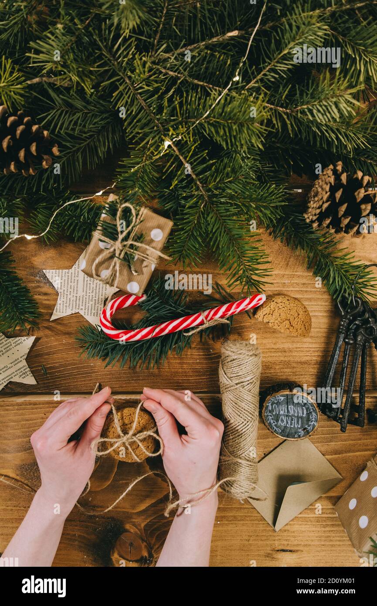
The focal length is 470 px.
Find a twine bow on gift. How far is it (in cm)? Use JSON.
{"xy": [123, 247], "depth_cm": 42.7}
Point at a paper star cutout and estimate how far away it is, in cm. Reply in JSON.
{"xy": [78, 293], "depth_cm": 49.4}
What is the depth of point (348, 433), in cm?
50.3
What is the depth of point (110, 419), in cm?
47.1
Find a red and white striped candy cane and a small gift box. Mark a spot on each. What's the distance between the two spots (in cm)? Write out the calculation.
Red and white striped candy cane: at (170, 323), depth ≈ 45.7 cm
Small gift box: at (126, 246), depth ≈ 42.9 cm
Gap in the image plane ≈ 8.1 cm
Depth gap = 45.7 − 42.9 = 2.8 cm
Distance = √(gap in the image plane² + depth gap²) = √(8.1² + 2.8²) = 8.6 cm
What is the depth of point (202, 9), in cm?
36.9
